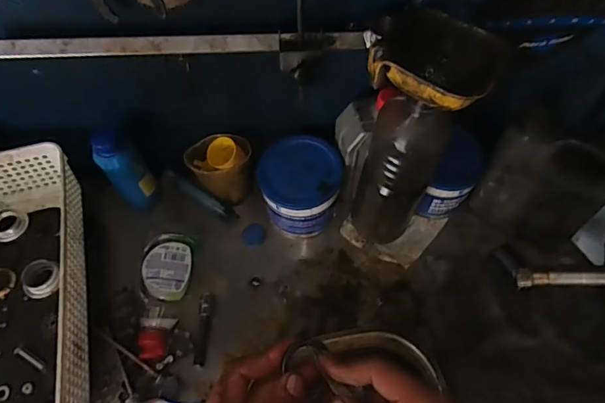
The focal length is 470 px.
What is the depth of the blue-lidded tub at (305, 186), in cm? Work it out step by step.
Opposite edges: (301, 135), (300, 237)
Actual size ≈ 13.4 cm
Size in the image = √((301 − 300)² + (237 − 135)²) = 102 px
Depth = focal length × actual size / size in the image = 470 × 13.4 / 102 = 61.7 cm
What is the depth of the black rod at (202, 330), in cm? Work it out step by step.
Opposite edges: (208, 293), (197, 365)
Actual size ≈ 8.9 cm
Size in the image = √((208 − 197)² + (365 − 293)²) = 73 px
Depth = focal length × actual size / size in the image = 470 × 8.9 / 73 = 57.3 cm
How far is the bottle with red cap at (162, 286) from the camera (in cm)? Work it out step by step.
Opposite edges: (165, 233), (159, 362)
Actual size ≈ 15.6 cm
Size in the image = √((165 − 159)² + (362 − 233)²) = 129 px
Depth = focal length × actual size / size in the image = 470 × 15.6 / 129 = 56.8 cm
